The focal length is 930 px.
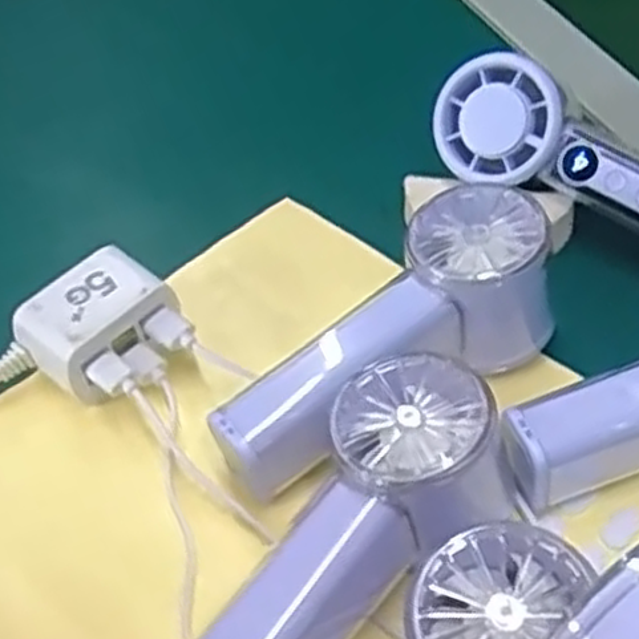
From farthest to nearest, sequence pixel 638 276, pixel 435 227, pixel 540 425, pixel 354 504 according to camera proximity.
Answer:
pixel 638 276 > pixel 435 227 > pixel 540 425 > pixel 354 504

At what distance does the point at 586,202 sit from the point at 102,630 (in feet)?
0.905

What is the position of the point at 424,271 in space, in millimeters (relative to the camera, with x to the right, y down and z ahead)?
(41, -18, 362)

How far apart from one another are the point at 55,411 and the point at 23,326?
38 mm

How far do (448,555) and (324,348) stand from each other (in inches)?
4.07

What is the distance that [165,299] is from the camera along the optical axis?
391 millimetres

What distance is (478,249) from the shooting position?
359 mm

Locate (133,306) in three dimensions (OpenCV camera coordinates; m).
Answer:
(-0.076, -0.005, 0.380)

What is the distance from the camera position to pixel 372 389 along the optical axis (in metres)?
0.323

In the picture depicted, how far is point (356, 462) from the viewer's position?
11.91 inches

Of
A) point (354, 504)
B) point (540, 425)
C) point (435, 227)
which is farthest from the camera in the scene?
point (435, 227)

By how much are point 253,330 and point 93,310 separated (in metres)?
0.078

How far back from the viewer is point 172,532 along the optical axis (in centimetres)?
34.7

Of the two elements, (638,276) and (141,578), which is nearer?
(141,578)

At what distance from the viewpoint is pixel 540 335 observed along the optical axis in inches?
14.79

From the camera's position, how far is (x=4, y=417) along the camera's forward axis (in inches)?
15.34

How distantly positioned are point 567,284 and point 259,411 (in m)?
0.189

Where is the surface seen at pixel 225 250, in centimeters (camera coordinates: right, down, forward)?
(-4.5, -3.3, 44.9)

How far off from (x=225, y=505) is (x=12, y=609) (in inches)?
3.32

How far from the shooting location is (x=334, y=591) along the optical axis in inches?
11.26

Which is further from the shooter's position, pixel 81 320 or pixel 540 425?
pixel 81 320

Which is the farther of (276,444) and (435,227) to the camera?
(435,227)

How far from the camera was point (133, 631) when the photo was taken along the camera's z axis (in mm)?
325
